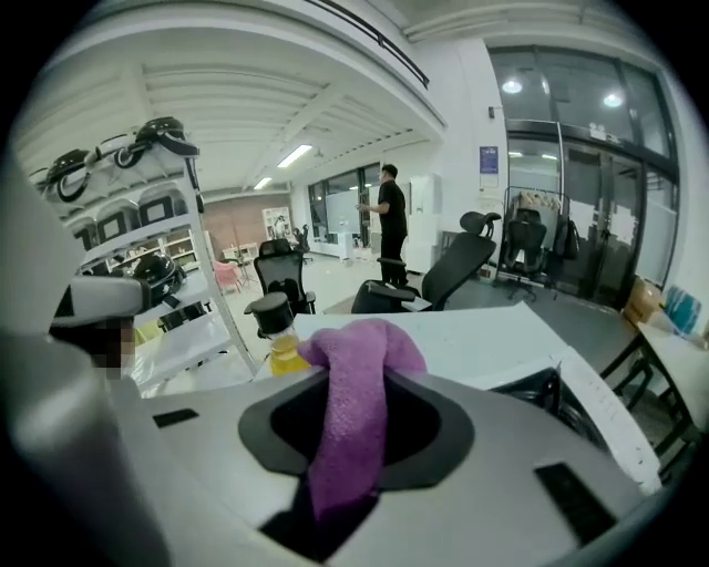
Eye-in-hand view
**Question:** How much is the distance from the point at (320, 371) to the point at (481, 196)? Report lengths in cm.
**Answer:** 319.7

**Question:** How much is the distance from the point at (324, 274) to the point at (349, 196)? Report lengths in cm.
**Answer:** 236.2

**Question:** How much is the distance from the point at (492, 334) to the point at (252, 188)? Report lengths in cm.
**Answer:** 643.2

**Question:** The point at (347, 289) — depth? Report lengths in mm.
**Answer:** 2973

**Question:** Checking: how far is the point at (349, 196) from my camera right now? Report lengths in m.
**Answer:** 4.379

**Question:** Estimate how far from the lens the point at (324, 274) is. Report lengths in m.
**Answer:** 3.847

